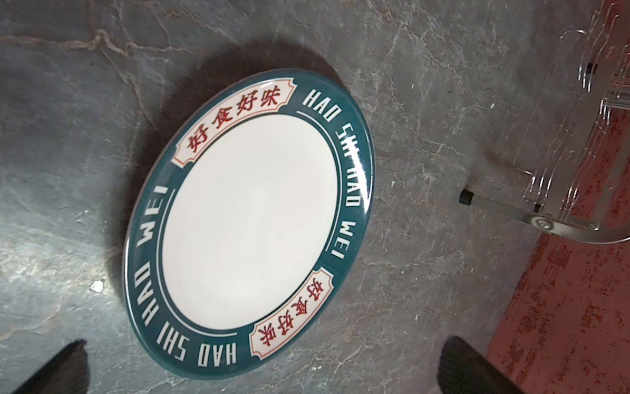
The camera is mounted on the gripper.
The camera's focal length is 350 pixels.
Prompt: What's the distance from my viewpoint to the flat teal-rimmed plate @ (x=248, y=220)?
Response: 8.3 in

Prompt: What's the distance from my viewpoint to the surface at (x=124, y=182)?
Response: 6.2 in

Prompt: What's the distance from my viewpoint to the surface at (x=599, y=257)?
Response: 31.0 in

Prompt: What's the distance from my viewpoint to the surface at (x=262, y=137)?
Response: 7.7 in

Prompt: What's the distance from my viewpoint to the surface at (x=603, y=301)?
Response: 30.2 in

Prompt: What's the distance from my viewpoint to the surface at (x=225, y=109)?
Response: 6.6 in

